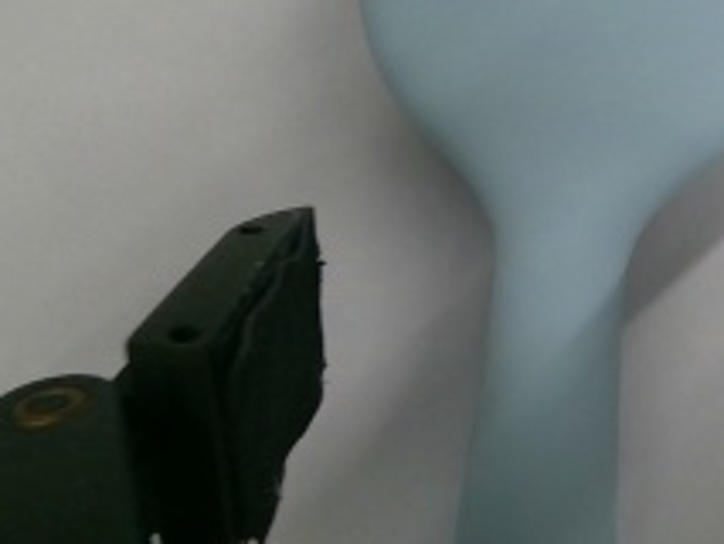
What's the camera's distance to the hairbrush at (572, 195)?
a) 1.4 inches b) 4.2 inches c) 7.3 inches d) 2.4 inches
b) 4.2 inches
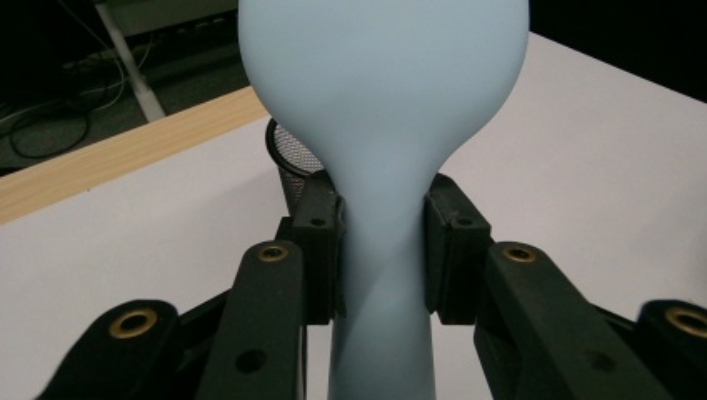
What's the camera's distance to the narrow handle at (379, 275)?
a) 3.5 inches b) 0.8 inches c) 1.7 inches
a) 3.5 inches
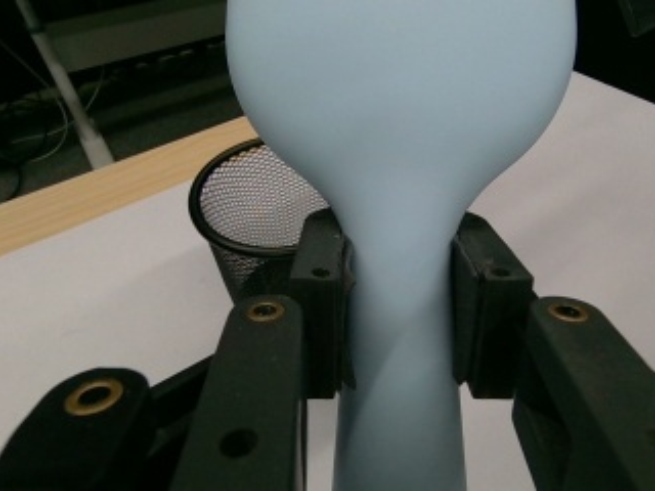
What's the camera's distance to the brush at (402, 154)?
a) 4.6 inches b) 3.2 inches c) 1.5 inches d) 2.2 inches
b) 3.2 inches
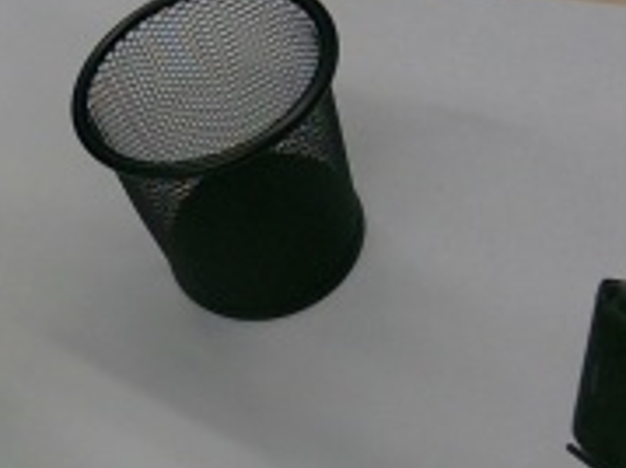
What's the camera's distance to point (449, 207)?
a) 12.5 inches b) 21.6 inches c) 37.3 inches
a) 12.5 inches
